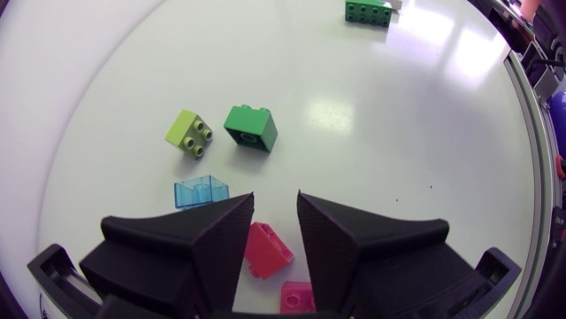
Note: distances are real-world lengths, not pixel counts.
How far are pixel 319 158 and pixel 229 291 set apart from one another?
0.369 feet

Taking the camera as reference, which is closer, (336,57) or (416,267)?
(416,267)

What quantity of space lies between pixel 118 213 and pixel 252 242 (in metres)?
0.172

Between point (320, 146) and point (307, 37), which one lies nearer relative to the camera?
point (320, 146)

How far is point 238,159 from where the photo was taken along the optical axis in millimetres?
164

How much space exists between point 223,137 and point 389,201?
0.485 feet

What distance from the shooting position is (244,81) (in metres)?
0.201

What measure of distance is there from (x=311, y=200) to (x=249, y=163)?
0.078 m

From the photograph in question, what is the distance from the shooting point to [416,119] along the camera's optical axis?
148mm

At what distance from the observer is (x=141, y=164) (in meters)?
0.184

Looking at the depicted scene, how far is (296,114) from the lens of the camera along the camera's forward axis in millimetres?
172

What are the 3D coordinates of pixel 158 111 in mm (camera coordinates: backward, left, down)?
(-211, 138, -39)

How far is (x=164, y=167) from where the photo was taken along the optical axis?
0.579ft

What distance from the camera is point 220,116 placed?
187 millimetres

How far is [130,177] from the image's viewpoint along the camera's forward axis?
18.1cm

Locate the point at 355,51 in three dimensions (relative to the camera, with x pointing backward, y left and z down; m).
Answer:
(-0.192, -0.091, -0.102)

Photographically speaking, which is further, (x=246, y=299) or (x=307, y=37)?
(x=307, y=37)

